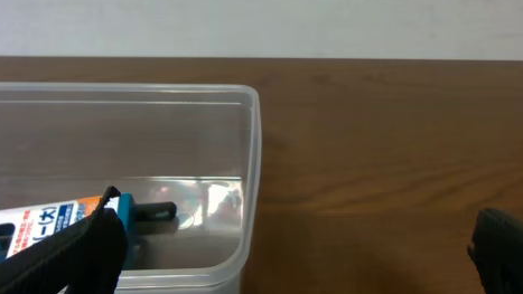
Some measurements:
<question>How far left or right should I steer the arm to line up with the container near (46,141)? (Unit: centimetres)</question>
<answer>left 23 centimetres</answer>
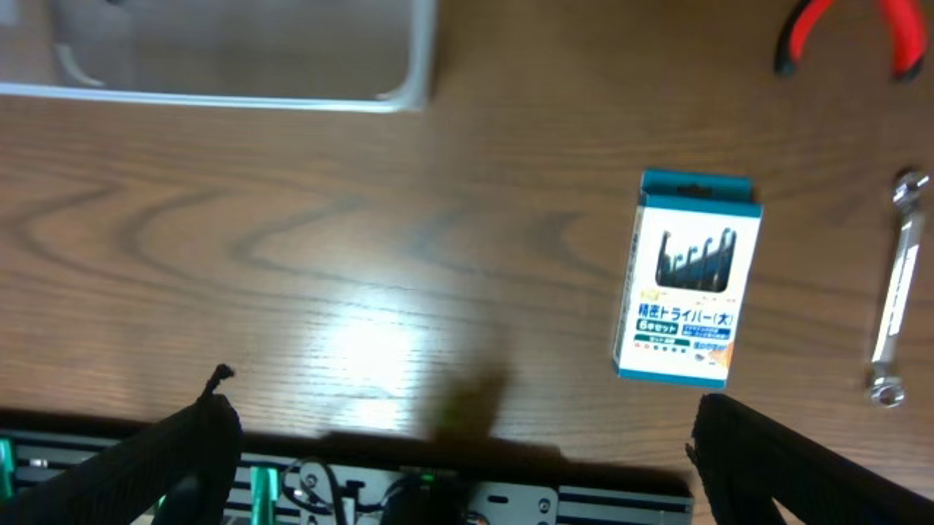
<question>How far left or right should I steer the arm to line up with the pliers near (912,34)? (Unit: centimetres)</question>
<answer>right 28 centimetres</answer>
